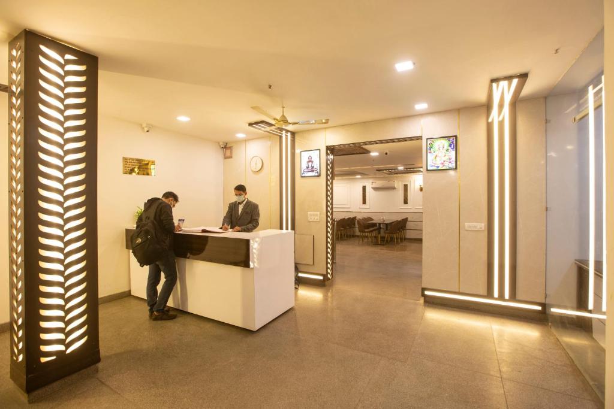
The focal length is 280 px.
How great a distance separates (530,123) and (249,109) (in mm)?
3868

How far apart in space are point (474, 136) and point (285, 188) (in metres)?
3.27

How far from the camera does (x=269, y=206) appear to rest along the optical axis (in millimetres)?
5715

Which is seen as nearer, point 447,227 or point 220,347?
point 220,347

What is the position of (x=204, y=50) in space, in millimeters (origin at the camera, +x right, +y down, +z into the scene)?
(-955, -1431, 2564)

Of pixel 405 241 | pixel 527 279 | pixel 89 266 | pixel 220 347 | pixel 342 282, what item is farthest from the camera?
pixel 405 241

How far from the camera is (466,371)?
2.50m

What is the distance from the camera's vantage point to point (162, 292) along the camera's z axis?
11.7ft

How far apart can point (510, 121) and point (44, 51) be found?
5.13 m

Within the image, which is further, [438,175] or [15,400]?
[438,175]

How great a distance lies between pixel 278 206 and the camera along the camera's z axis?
5.58 meters

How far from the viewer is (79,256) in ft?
7.80

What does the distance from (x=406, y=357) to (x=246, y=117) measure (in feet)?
12.9

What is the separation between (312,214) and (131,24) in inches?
149

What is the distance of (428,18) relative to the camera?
83.7 inches

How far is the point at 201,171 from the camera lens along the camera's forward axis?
580 cm

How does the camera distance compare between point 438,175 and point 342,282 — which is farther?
point 342,282

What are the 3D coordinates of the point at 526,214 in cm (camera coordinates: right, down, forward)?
(292, 14, 367)

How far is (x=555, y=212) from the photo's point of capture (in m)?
3.35

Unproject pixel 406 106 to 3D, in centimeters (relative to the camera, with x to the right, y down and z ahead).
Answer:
(144, -142, 399)

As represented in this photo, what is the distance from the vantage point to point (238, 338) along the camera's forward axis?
10.1 ft

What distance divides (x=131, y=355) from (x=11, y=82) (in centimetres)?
263

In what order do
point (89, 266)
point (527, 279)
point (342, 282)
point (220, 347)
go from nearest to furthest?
point (89, 266)
point (220, 347)
point (527, 279)
point (342, 282)
